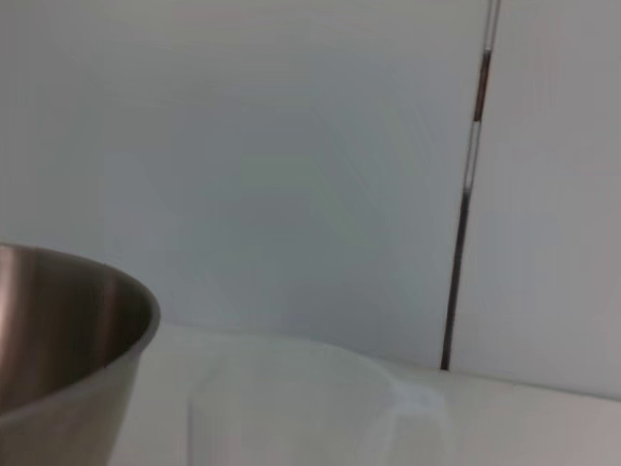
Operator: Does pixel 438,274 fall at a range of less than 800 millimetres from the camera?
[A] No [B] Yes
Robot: B
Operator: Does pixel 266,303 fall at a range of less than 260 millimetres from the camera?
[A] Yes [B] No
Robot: B
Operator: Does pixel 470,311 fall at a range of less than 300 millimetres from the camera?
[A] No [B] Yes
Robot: A
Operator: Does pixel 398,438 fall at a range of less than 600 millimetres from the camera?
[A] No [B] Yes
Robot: B
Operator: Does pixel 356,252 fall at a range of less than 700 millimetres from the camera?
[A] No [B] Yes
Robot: B
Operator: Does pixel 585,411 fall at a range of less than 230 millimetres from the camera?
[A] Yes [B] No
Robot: B
